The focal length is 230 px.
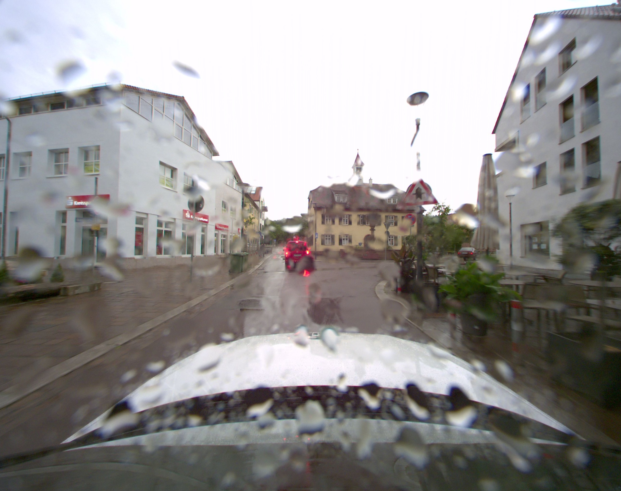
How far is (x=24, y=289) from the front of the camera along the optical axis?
5645 millimetres

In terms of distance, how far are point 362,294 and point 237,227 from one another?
26.4 m

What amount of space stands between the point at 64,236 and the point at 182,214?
6.20m

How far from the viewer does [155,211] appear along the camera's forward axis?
1457 cm

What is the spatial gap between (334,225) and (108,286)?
29.4m

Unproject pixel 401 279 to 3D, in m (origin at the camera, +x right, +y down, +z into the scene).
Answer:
(2.85, 1.16, 7.62)

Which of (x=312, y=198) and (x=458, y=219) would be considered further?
(x=312, y=198)

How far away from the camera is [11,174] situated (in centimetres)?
1381

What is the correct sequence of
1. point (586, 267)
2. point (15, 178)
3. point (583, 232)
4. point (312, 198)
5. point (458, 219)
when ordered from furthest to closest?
point (312, 198) > point (15, 178) > point (458, 219) > point (583, 232) > point (586, 267)

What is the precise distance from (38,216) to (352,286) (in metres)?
18.2

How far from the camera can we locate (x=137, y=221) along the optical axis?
46.1 feet

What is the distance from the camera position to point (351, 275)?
1135 centimetres

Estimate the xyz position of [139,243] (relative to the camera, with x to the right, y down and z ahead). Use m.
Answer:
(-10.52, -0.01, 13.95)

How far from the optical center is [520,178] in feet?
54.4

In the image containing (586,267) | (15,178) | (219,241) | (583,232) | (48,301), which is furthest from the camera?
(219,241)

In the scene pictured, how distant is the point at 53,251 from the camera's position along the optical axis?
514 inches

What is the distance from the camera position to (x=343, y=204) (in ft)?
116

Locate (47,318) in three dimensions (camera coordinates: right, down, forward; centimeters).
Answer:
(-524, 145, 456)

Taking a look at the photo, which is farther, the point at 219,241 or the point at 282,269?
the point at 219,241

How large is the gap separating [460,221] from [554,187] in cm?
1400

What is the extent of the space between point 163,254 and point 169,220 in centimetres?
228

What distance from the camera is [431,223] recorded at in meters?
43.3

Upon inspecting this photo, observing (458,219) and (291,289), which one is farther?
(291,289)
